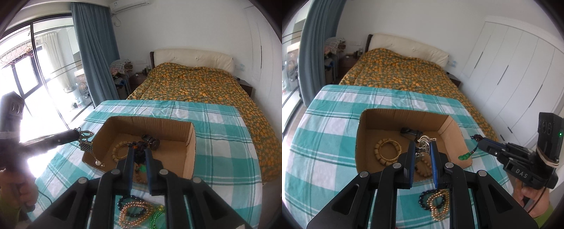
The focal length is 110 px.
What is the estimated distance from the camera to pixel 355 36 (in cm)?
140.1

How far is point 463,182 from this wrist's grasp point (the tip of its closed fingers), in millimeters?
78

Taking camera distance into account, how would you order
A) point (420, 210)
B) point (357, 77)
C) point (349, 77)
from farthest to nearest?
point (357, 77), point (349, 77), point (420, 210)

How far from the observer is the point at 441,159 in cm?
8.9

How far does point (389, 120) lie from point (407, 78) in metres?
1.25

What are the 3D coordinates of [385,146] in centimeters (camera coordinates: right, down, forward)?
(-10.8, 8.9, 30.5)

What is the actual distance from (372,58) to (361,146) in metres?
1.74

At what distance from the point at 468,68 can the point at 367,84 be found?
94.48 inches

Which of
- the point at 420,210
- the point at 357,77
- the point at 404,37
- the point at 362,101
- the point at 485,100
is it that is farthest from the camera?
the point at 485,100

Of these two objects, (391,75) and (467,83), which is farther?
(467,83)

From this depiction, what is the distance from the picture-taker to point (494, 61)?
168.0 centimetres

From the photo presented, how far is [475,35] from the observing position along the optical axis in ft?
6.25

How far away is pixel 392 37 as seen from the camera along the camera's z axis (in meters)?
1.58

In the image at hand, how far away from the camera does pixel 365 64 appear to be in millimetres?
1385

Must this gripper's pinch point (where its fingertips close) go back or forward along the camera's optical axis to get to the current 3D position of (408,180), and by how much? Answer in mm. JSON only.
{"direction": "back", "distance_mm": 65}

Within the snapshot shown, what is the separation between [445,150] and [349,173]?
1.060 feet

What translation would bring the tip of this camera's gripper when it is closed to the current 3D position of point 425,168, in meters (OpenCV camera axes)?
(0.009, 0.118, 0.166)

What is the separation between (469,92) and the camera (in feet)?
7.84

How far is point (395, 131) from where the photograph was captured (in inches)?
14.24

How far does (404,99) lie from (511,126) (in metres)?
1.88

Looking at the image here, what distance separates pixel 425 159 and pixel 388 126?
15.8 cm

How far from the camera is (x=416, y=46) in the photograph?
1.80 meters

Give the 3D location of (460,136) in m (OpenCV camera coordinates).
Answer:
(0.124, 0.065, 0.333)

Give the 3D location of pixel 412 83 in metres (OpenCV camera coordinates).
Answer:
(-0.122, -0.436, 1.384)

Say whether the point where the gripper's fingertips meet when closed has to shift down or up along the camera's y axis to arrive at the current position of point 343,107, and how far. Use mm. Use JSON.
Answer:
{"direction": "up", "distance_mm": 70}

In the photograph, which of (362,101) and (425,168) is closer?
(425,168)

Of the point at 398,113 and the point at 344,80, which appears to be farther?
the point at 344,80
